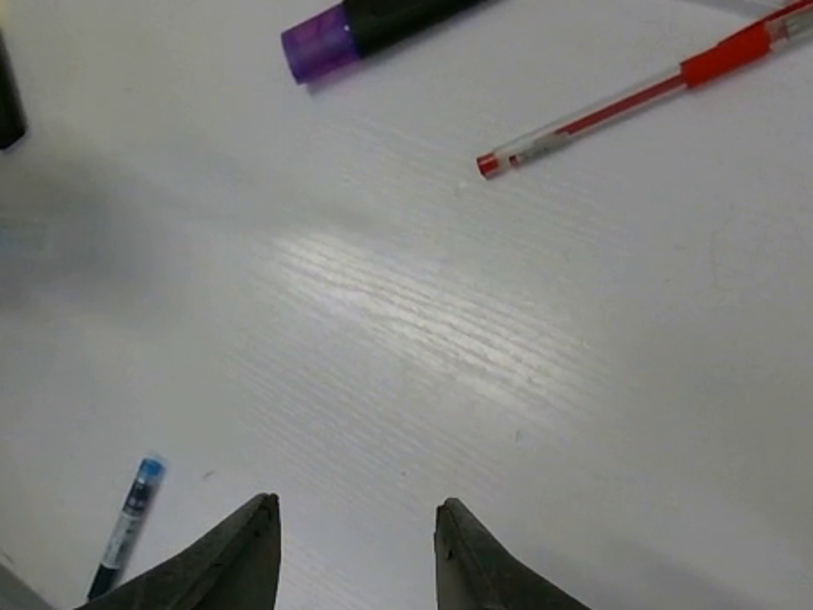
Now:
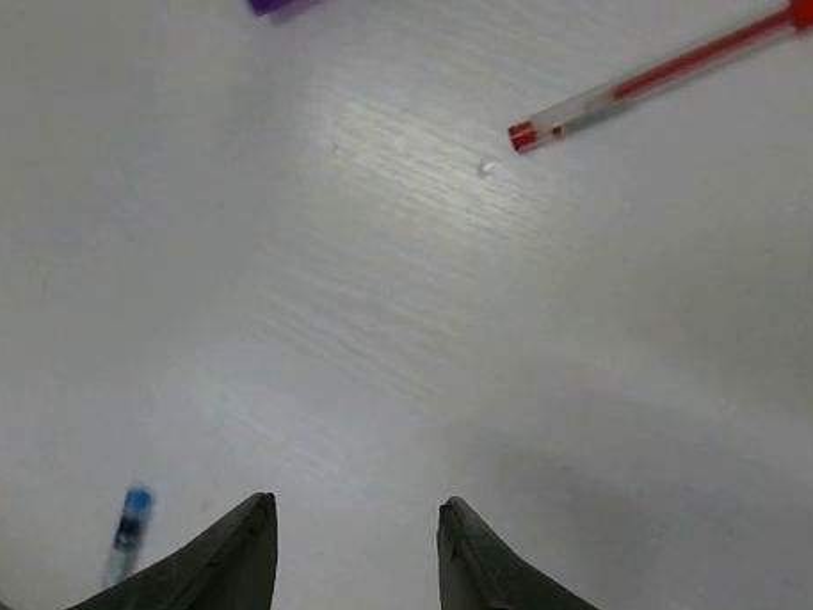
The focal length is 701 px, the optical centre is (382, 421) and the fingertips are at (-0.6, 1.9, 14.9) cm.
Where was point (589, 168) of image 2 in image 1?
[539, 193]
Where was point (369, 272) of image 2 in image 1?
[365, 271]
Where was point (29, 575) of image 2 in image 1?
[44, 543]
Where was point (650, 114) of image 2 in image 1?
[583, 151]
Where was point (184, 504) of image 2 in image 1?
[191, 476]
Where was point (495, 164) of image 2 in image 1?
[465, 186]
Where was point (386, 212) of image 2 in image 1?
[384, 225]
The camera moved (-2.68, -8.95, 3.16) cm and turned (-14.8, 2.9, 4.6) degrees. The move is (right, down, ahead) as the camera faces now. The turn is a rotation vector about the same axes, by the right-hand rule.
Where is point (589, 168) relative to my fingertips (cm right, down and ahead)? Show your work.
Same point in image 1: (539, 193)
Lens distortion: small
Without the rotation = (539, 193) rotated by (14.8, -2.9, -4.6) degrees = (491, -40)
Shift in y = -40 - 168 = -208 px
Pixels from centre = -40 - 421 = -461 px
Depth = (focal length * move down - pixels from centre * move ahead) / shift = (701 * (-8.95) - (-461) * 3.16) / (-208) = (-6273.95 - (-1456.76)) / (-208) = -4817.19 / (-208) = 23.2 cm
Right of the camera = (x - centre x) * depth / focal length = (589 - 382) * 23.2 / 701 = 6.9 cm
Down from the camera = (y - centre y) * depth / focal length = (168 - 421) * 23.2 / 701 = -8.4 cm
From the fingertips = (right, down, depth) - fingertips = (6.9, -8.4, 23.2) - (-0.6, 1.9, 14.9) = (7.5, -10.3, 8.3) cm
Between the fingers? no
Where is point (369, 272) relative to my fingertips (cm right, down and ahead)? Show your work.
Same point in image 1: (365, 271)
Lens distortion: small
Without the rotation = (365, 271) rotated by (14.8, -2.9, -4.6) degrees = (305, 69)
Shift in y = 69 - 272 = -203 px
Pixels from centre = 69 - 421 = -352 px
Depth = (focal length * move down - pixels from centre * move ahead) / shift = (701 * (-8.95) - (-352) * 3.16) / (-203) = (-6273.95 - (-1112.32)) / (-203) = -5161.63 / (-203) = 25.4 cm
Right of the camera = (x - centre x) * depth / focal length = (369 - 382) * 25.4 / 701 = -0.5 cm
Down from the camera = (y - centre y) * depth / focal length = (272 - 421) * 25.4 / 701 = -5.4 cm
From the fingertips = (right, down, depth) - fingertips = (-0.5, -5.4, 25.4) - (-0.6, 1.9, 14.9) = (0.1, -7.3, 10.5) cm
Between the fingers? no
